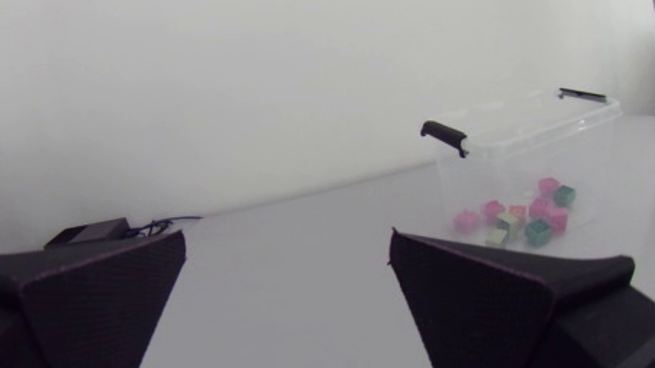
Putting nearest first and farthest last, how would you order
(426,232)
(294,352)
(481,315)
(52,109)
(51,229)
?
(481,315), (294,352), (426,232), (52,109), (51,229)

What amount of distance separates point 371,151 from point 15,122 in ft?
3.354

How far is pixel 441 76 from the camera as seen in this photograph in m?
0.715

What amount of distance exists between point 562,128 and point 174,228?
0.792 m

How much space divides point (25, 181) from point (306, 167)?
33.99 inches

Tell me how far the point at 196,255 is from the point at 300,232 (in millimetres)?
209

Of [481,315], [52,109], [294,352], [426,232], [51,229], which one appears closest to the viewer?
[481,315]

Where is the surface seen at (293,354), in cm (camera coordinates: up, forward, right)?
(-19.4, 33.6, -3.3)

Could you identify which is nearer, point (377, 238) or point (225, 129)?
point (377, 238)

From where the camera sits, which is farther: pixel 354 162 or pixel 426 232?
pixel 354 162

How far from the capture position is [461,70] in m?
0.715

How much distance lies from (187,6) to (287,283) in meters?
0.608

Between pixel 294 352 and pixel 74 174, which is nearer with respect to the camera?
pixel 294 352

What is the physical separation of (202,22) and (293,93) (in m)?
0.262

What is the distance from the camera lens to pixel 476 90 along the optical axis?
0.735 m

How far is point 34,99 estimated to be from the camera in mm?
613

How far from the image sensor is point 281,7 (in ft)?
2.063

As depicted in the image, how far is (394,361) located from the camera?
299mm

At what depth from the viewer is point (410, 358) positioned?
0.298 m

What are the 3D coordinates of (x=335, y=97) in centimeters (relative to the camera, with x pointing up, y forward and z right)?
(18.9, 70.8, 2.0)

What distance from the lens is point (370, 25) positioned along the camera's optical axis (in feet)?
2.172

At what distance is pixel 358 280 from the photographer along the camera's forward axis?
44.4 centimetres

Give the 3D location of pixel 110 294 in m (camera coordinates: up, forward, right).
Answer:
(-0.026, 0.059, -0.047)
